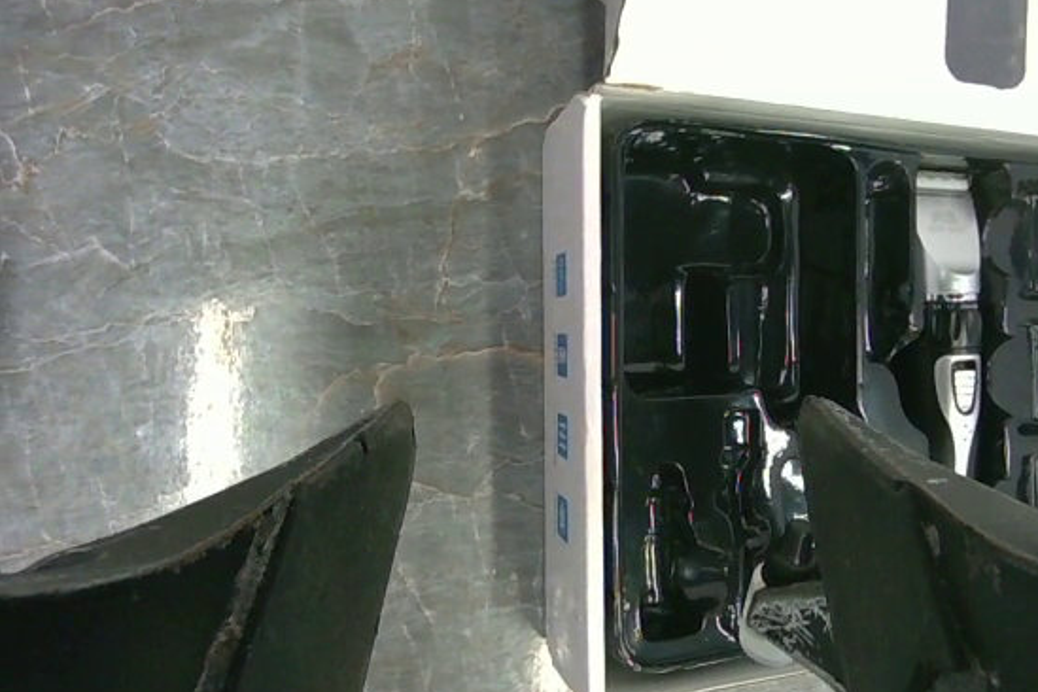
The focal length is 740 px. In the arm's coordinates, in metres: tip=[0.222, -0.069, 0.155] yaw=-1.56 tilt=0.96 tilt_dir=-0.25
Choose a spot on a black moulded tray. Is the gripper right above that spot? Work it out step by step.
Black moulded tray: at (761, 292)
Where the gripper would land: (480, 387)
Offset right in the picture ≈ 0.116 m
Offset up in the picture ≈ 0.039 m
Picture right, in the arm's axes = (cos(yaw), sin(yaw)) = (cos(-1.56), sin(-1.56)) = (0.011, -1.000)
Picture up, in the arm's axes = (-sin(yaw), cos(yaw)) = (1.000, 0.011)
Move = offset right × picture right + offset up × picture up = 0.116 × (0.011, -1.000) + 0.039 × (1.000, 0.011) = (0.040, -0.116) m
Goal = tip + move = (0.222, -0.069) + (0.040, -0.116) = (0.262, -0.185) m
Distance to move = √(0.040² + (-0.116)²) = 0.123 m
Lined up (within 0.02 m)? 0.123 ≥ 0.02, so no
